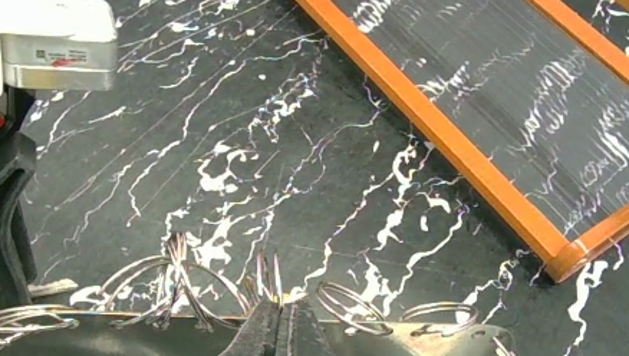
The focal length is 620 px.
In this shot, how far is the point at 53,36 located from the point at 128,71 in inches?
9.36

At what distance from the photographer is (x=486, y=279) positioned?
39.2 centimetres

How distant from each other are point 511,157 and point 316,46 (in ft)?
0.57

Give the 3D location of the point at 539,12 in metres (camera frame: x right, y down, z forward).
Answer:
(0.187, -0.137, 0.533)

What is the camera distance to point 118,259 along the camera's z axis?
377mm

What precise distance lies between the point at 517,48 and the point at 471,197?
15.7 centimetres

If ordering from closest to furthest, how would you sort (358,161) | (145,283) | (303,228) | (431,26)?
(145,283) → (303,228) → (358,161) → (431,26)

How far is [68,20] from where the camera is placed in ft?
0.79

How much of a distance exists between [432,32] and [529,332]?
26.0 cm

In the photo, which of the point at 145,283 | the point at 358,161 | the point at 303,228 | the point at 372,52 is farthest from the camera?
the point at 372,52

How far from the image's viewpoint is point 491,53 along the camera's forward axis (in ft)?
1.68

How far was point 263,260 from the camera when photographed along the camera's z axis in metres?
0.38

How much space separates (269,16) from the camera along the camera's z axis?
516mm

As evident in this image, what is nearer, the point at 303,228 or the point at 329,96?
the point at 303,228

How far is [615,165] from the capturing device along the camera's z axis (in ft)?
1.48

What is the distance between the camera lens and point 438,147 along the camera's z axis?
16.89 inches

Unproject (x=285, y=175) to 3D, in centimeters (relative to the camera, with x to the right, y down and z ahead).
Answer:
(-2.0, -0.1, 42.5)

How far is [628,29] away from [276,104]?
0.32 meters

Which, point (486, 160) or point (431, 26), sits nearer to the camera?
point (486, 160)

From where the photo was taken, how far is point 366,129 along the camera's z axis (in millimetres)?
456

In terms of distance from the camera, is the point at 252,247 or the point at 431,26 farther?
the point at 431,26

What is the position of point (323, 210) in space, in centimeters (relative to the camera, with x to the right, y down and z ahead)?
(0.6, 2.2, 41.1)

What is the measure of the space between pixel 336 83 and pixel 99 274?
223mm
